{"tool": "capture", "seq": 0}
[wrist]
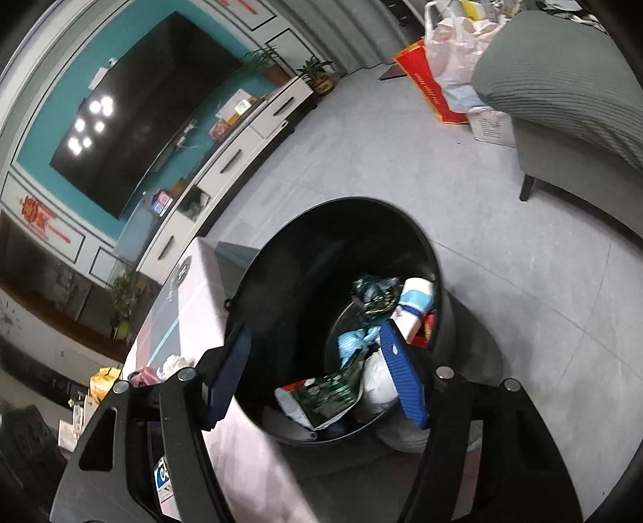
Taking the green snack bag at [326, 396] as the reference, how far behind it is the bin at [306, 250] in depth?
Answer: Roughly 8cm.
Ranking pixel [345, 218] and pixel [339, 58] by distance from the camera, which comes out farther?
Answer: Pixel [339, 58].
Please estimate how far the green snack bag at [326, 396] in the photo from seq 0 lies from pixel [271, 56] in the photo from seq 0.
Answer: Roughly 236cm.
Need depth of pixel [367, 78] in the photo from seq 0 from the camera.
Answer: Roughly 159cm.
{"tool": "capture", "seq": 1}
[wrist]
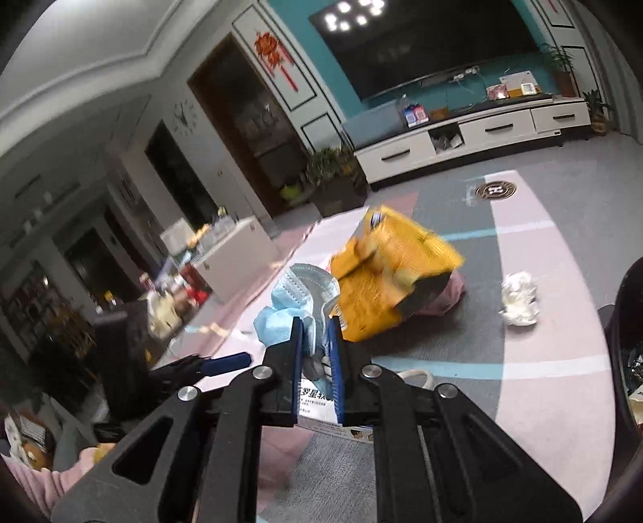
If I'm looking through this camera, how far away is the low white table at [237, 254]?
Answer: Roughly 54cm.
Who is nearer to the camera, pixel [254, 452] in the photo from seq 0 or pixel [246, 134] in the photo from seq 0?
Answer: Pixel [254, 452] in the photo from seq 0.
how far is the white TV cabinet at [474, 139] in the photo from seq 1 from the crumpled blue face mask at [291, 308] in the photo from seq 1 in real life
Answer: Roughly 183cm.
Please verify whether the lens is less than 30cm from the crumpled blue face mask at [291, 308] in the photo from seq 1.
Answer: Yes.
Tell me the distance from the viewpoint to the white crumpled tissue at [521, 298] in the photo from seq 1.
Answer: Roughly 16cm.
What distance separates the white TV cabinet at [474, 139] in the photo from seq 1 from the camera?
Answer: Roughly 131cm.
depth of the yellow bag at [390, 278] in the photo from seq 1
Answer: Roughly 19cm.
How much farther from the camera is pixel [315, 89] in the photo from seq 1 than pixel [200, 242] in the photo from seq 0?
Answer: 126cm.
